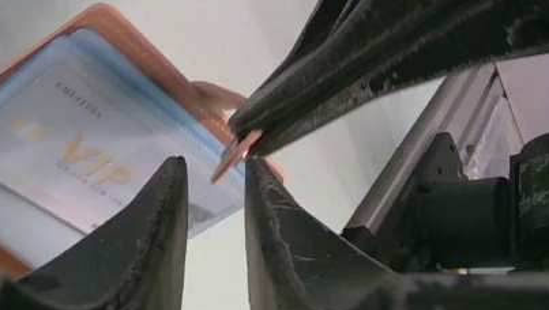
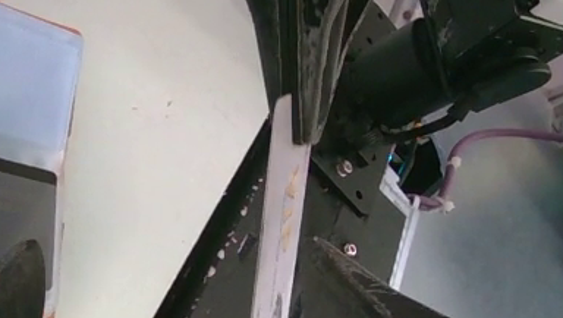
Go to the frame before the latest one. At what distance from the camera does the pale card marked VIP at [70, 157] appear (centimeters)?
18.7

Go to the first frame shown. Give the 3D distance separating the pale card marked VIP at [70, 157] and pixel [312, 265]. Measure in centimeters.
12.8

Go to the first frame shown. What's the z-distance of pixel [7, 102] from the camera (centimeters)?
17.2

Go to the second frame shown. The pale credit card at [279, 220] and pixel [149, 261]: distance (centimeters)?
14.1

